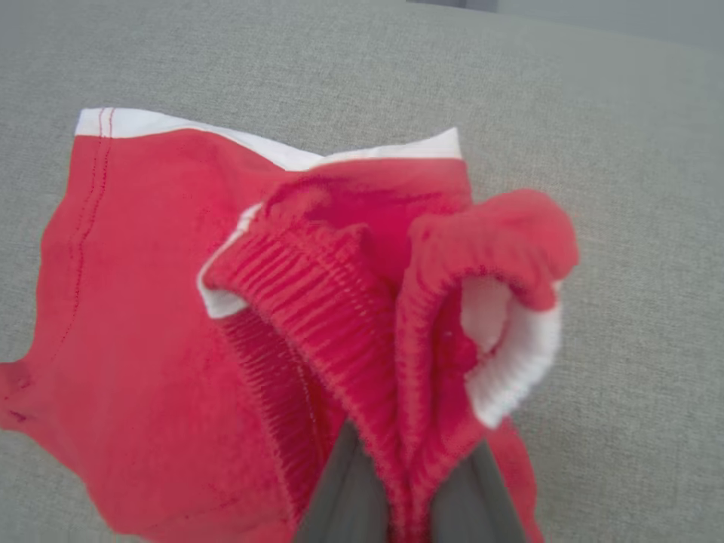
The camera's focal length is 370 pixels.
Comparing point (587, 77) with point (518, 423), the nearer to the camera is point (518, 423).
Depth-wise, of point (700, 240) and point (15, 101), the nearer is point (700, 240).
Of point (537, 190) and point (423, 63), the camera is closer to point (537, 190).
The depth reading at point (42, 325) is 18 cm.
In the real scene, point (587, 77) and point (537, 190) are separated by 9 cm, point to point.
